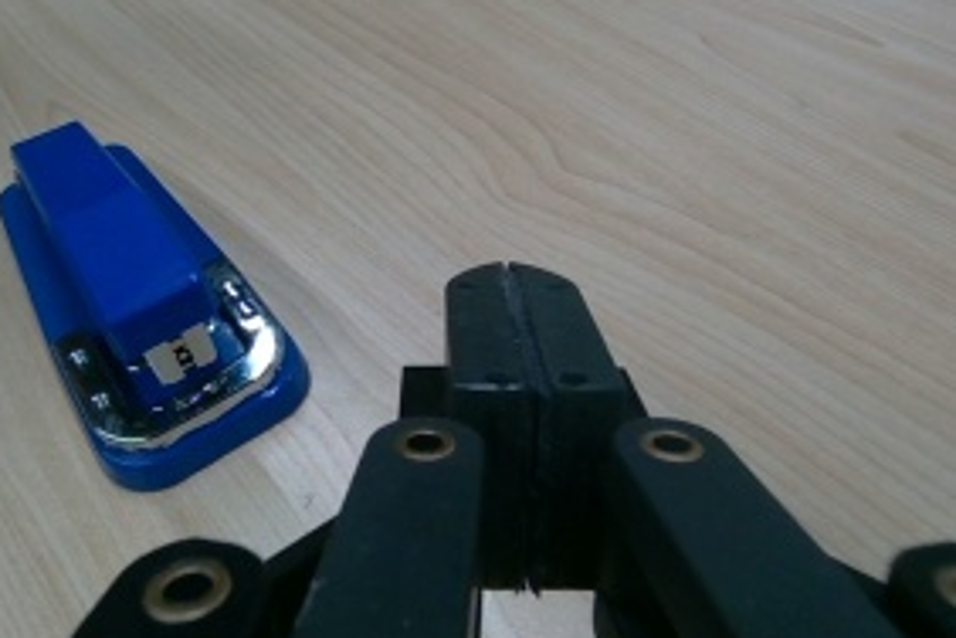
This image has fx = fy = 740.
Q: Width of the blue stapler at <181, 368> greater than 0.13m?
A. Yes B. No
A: B. No
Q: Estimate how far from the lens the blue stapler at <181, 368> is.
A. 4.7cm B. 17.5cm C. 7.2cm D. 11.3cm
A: B. 17.5cm
